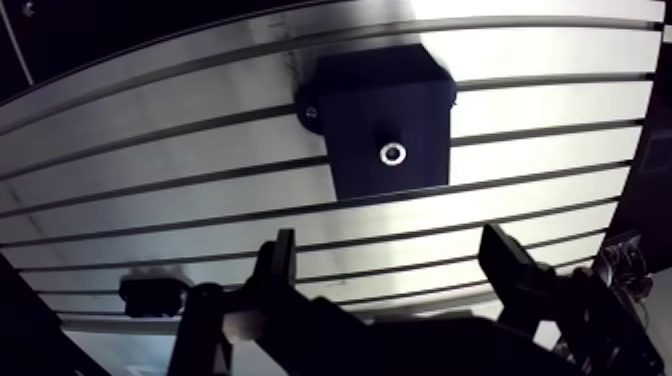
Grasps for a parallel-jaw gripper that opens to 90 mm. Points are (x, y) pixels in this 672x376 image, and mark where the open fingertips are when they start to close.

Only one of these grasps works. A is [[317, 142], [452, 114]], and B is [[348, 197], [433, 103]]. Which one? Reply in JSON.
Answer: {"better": "A", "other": "finger_hits_object"}

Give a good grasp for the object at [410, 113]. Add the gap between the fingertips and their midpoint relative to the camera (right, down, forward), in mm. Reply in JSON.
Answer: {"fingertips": [[314, 136], [453, 117]], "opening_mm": 90, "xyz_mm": [40, -41, 236]}

